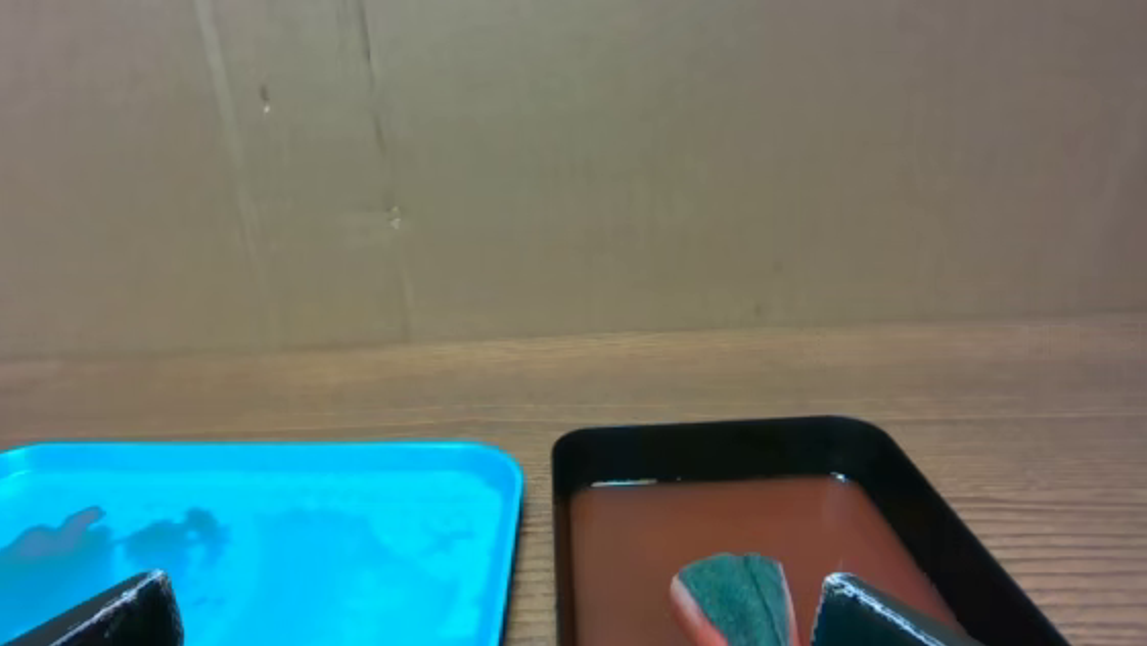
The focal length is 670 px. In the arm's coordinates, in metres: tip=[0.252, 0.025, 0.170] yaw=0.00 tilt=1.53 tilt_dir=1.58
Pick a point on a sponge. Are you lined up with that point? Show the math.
Sponge: at (728, 589)
Going straight down, the gripper lands: below the image
Offset right in the image ≈ 0.089 m
Offset up in the image ≈ 0.149 m
Image right, in the arm's axes = (cos(yaw), sin(yaw)) = (cos(0.00), sin(0.00)) = (1.000, 0.000)
Image up, in the arm's axes = (-sin(yaw), cos(yaw)) = (0.000, 1.000)
Move = offset right * image right + offset up * image up = 0.089 * (1.000, 0.000) + 0.149 * (0.000, 1.000) = (0.089, 0.149) m
New position = tip + move = (0.252, 0.025) + (0.089, 0.149) = (0.341, 0.174) m
Distance to move = sqrt(0.089^2 + 0.149^2) = 0.174 m
Lined up (within 0.02 m)? 0.174 >= 0.02, so no
